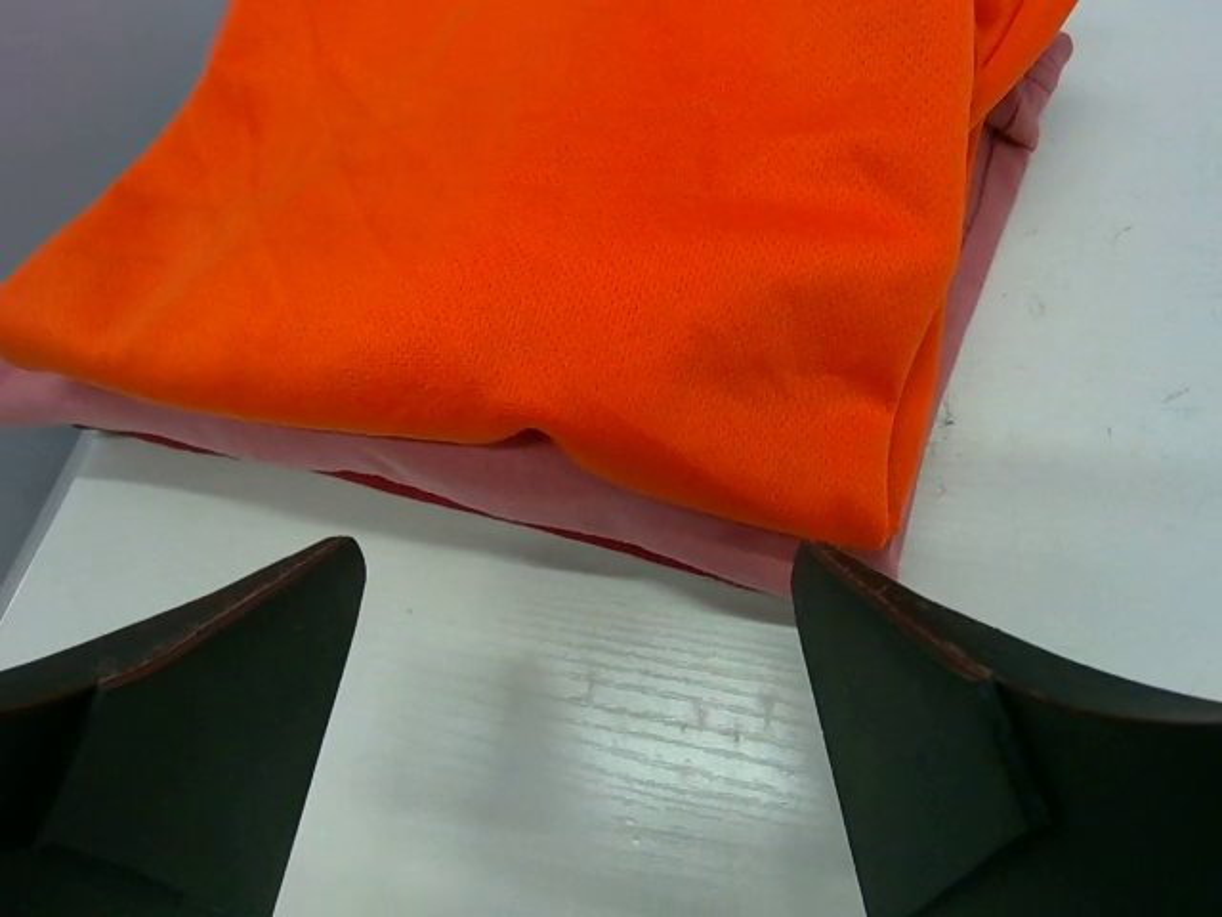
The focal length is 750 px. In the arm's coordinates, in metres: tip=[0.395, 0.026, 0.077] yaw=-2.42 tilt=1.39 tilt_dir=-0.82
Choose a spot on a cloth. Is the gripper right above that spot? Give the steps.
Cloth: pixel (652, 234)
Going straight down, the gripper lands at: (621, 642)
Offset right in the picture ≈ 0.020 m
Offset up in the picture ≈ 0.056 m
Picture right, in the arm's axes = (cos(yaw), sin(yaw)) = (cos(-2.42), sin(-2.42)) = (-0.751, -0.661)
Picture up, in the arm's axes = (-sin(yaw), cos(yaw)) = (0.661, -0.751)
Move = offset right × picture right + offset up × picture up = 0.020 × (-0.751, -0.661) + 0.056 × (0.661, -0.751) = (0.022, -0.055) m
Goal = tip + move = (0.395, 0.026) + (0.022, -0.055) = (0.417, -0.029) m
Length of the move = √(0.022² + (-0.055)²) = 0.059 m
Lined up (within 0.02 m)? 0.059 ≥ 0.02, so no
